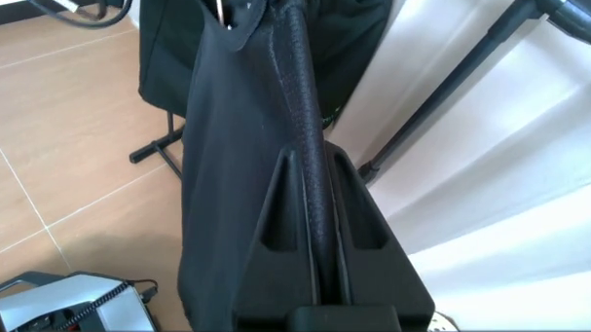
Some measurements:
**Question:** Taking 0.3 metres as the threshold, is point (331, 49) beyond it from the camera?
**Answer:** yep

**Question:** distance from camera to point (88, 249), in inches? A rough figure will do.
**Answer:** Point (88, 249) sits 42 inches from the camera.

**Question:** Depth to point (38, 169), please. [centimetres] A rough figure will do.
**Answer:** The camera is separated from point (38, 169) by 114 centimetres.

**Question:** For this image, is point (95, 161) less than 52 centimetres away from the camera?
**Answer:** nope

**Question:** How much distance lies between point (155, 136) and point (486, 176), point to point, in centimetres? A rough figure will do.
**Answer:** As the crow flies, point (155, 136) to point (486, 176) is 123 centimetres.

